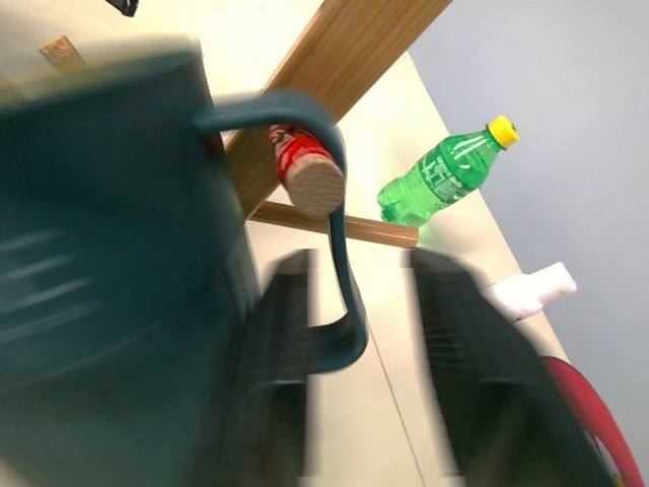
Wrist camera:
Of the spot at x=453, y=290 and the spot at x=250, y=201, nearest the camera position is the spot at x=453, y=290.
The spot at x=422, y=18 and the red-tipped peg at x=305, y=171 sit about 5 centimetres from each other.
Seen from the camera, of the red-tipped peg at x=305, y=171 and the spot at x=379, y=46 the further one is the spot at x=379, y=46.
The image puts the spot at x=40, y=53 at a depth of 30 centimetres.
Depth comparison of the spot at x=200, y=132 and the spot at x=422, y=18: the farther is the spot at x=422, y=18.
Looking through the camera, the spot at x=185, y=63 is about 7 centimetres away.
